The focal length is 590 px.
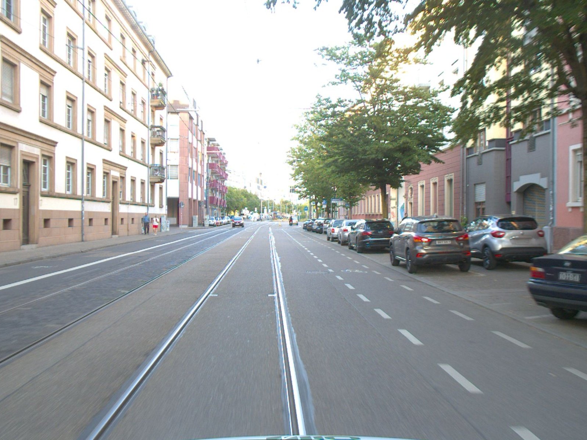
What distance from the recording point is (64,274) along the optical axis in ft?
51.6

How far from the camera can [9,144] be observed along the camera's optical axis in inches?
918

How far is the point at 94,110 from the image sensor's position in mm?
34721

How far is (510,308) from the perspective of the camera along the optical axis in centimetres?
1069

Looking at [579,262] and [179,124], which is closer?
[579,262]

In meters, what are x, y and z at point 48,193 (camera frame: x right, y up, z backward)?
(-11.37, 1.17, -27.22)

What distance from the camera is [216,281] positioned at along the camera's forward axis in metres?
14.4

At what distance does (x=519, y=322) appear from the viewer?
9366 millimetres

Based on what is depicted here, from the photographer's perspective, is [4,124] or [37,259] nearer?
[37,259]

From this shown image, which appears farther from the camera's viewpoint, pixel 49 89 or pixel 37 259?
pixel 49 89

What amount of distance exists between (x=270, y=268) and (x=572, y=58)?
967 cm

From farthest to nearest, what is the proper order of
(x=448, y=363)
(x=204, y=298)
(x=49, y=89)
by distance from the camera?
(x=49, y=89)
(x=204, y=298)
(x=448, y=363)

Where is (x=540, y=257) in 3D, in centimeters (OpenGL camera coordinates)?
(377, -55, -914)

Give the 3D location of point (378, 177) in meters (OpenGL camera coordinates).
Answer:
(4.30, 2.05, -30.03)

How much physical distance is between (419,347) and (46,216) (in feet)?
78.3

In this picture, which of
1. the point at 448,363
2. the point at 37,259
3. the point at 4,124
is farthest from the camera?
the point at 4,124

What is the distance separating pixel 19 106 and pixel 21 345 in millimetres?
19804

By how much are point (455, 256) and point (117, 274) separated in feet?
30.8

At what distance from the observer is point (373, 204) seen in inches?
2437

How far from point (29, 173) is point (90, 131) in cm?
941

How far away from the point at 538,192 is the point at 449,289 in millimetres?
14452

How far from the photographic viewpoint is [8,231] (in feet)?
76.6

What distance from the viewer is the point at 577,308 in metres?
9.16
